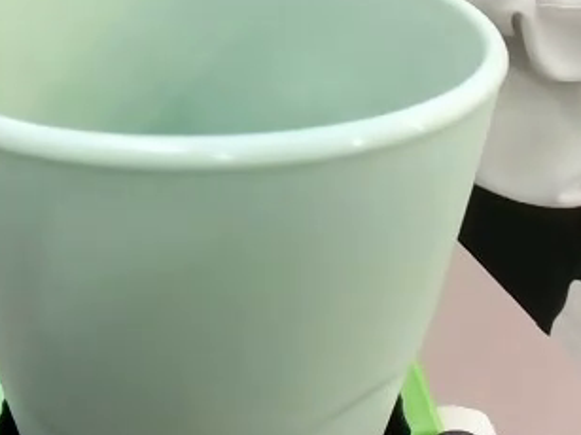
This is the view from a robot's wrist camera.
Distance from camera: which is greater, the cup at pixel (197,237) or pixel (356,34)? Farther: pixel (356,34)
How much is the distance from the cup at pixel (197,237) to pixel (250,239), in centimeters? They're about 0.5 cm apart.
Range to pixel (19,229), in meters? Looks like 0.061 m.
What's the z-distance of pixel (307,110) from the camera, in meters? It's 0.118 m away.
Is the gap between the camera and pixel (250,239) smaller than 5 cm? no
